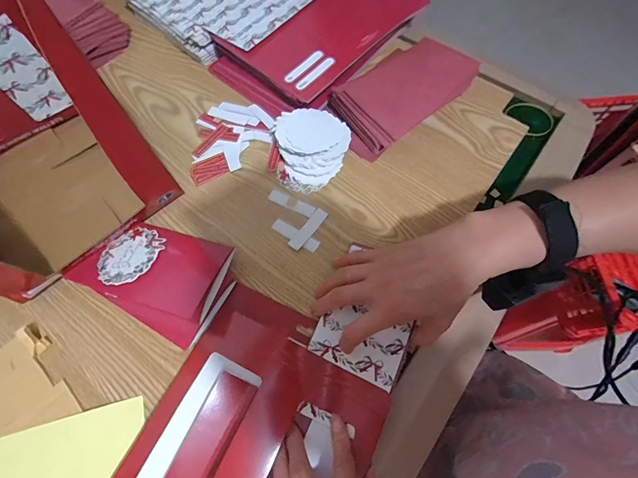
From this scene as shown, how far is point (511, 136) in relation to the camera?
1.386ft

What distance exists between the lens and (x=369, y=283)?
11.47 inches

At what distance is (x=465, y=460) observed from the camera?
0.330 m

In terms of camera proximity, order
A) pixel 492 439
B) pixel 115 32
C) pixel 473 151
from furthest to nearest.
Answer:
pixel 115 32 > pixel 473 151 > pixel 492 439

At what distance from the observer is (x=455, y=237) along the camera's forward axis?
25.9 centimetres

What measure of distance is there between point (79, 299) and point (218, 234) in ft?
0.519

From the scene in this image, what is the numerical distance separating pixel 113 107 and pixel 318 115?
22.2 centimetres

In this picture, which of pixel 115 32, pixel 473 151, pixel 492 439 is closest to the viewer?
pixel 492 439

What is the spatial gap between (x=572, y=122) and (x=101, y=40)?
668mm

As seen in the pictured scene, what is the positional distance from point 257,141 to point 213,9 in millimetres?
200

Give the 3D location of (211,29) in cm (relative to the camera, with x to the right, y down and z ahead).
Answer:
(-14.3, -27.8, 43.3)

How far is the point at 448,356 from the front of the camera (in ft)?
1.087

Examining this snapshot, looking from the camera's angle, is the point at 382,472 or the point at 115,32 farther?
the point at 115,32

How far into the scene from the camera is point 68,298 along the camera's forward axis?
348 mm

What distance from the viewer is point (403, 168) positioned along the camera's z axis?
16.11 inches

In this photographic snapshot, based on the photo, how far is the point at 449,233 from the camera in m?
0.264

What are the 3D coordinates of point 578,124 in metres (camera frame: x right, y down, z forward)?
(0.348, -0.154, 0.439)

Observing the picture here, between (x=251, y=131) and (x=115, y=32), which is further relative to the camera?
(x=115, y=32)

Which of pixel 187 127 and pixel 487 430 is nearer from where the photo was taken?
pixel 487 430

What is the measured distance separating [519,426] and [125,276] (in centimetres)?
42.3

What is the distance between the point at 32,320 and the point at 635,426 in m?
0.544

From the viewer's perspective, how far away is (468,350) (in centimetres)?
33.5

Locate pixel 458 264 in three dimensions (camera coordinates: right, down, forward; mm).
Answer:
(108, 20, 255)
